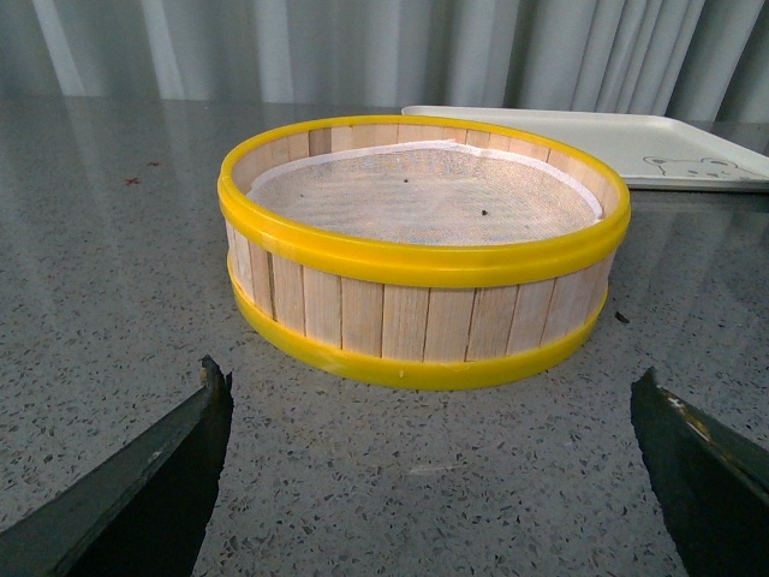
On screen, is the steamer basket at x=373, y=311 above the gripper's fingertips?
Yes.
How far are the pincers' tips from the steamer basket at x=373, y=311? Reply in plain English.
Measured at the fingertips, my distance to the steamer basket at x=373, y=311 is 9.2 cm.
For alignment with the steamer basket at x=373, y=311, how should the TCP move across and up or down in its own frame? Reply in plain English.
The in-plane displacement from the gripper axis to the steamer basket at x=373, y=311 amounts to 1.3 cm left and 3.2 cm down.
